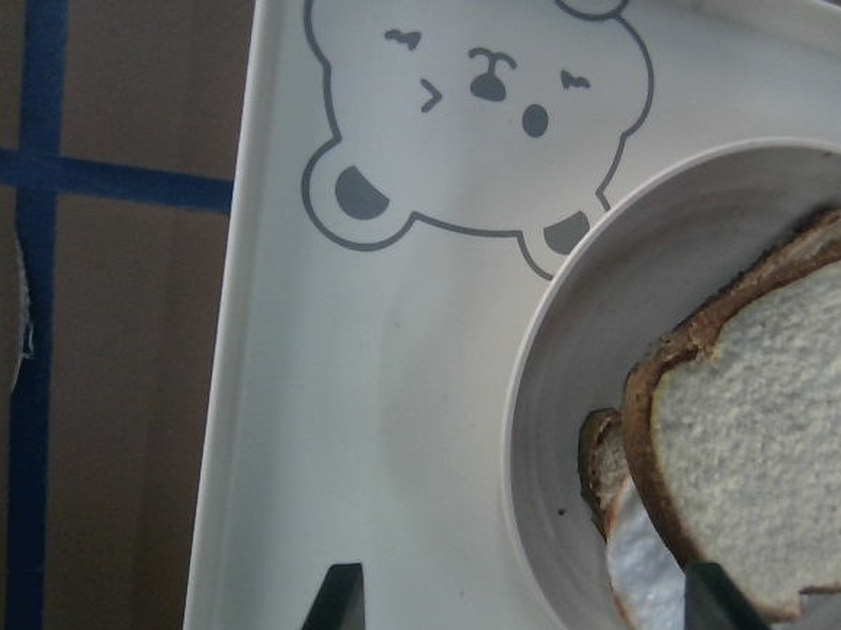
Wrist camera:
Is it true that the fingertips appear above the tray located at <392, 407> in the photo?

No.

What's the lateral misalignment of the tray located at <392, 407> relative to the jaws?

3.8 centimeters left, approximately.

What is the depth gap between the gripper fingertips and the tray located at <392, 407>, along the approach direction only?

Close to 6.2 centimeters.

